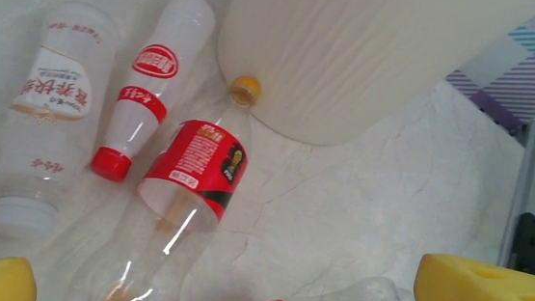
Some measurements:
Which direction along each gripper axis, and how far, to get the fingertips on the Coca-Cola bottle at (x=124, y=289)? 6.5 cm to the left, 13.1 cm down, 11.3 cm forward.
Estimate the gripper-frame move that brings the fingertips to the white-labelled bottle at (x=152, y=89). 6.0 cm to the left, 3.7 cm down, 24.6 cm forward.
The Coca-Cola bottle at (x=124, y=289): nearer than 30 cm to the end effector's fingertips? Yes.
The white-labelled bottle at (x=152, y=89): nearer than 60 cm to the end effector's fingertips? Yes.
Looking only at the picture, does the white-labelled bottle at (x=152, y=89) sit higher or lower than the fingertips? Higher.
